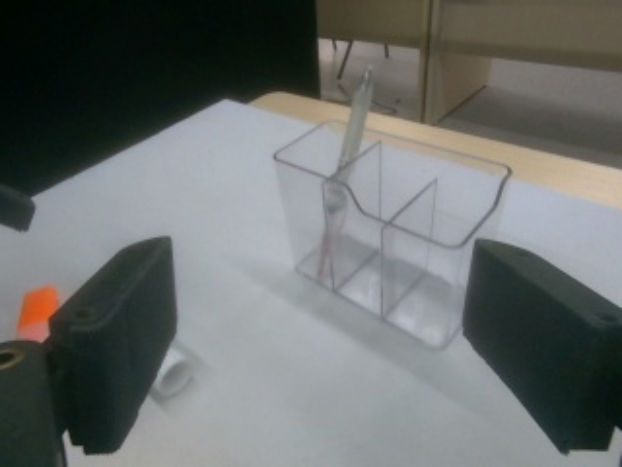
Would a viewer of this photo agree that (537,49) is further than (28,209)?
Yes

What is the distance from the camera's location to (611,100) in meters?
1.944

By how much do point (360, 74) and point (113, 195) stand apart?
7.205 ft

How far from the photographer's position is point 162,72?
4.070ft

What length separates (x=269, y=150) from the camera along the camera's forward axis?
48.9 cm

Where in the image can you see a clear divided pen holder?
[395,226]

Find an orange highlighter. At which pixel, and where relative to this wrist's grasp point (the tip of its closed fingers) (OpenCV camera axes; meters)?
(37, 310), offset (-0.206, 0.051, 0.189)

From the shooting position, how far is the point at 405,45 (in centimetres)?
174.3

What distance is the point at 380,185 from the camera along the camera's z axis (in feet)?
0.953

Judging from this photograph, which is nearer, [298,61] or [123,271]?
[123,271]

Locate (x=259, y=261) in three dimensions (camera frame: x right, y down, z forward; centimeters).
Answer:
(-4.3, 2.3, 34.5)

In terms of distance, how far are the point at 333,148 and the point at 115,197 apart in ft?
0.879

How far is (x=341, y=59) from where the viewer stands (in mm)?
2576

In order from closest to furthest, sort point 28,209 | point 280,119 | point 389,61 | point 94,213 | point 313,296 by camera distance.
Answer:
point 28,209
point 313,296
point 94,213
point 280,119
point 389,61

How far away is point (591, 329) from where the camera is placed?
6.9 cm

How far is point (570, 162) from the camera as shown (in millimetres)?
451

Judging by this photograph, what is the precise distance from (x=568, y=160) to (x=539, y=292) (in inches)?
17.48

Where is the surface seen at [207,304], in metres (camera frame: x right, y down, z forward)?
(-0.079, 0.054, 0.315)

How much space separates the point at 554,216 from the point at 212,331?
0.935 feet
